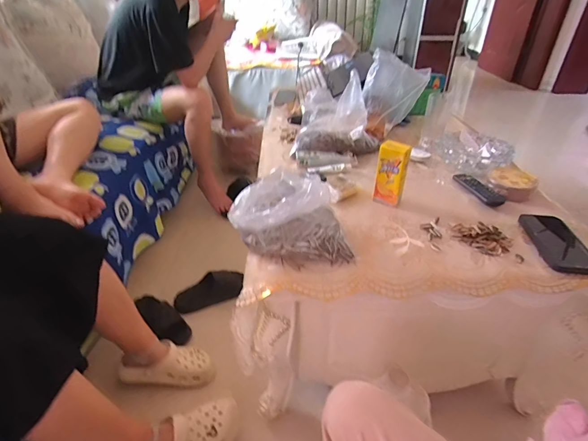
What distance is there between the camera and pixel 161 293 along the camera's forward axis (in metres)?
1.214

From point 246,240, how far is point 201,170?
101.3cm

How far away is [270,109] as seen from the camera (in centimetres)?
148.4

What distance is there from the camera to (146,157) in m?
1.326

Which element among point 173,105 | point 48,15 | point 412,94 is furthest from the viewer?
point 48,15

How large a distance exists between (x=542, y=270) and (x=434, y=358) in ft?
1.096

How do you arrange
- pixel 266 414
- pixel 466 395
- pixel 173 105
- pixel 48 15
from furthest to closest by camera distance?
pixel 48 15 → pixel 173 105 → pixel 466 395 → pixel 266 414

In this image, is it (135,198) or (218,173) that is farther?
(218,173)

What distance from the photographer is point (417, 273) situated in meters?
0.617

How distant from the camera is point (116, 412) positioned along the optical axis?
2.283 feet

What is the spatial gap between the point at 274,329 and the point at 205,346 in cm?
46.2

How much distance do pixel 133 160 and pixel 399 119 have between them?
923 mm

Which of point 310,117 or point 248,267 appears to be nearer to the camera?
point 248,267

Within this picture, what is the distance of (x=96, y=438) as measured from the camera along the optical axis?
670 mm

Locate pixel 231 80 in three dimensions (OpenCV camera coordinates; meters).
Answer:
(-0.416, -0.922, 2.331)

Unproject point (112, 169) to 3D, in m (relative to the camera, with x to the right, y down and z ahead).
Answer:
(-0.573, -0.162, 1.117)

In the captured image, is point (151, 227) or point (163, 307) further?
point (151, 227)

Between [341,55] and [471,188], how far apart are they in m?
1.970

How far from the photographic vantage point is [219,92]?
1.851 metres

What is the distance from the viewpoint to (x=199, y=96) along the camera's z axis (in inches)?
53.36

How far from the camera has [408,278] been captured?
60.7 cm

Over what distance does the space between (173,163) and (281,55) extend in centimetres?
145.2

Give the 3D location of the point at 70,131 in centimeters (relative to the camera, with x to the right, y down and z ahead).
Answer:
(-66.9, -26.5, 105.8)
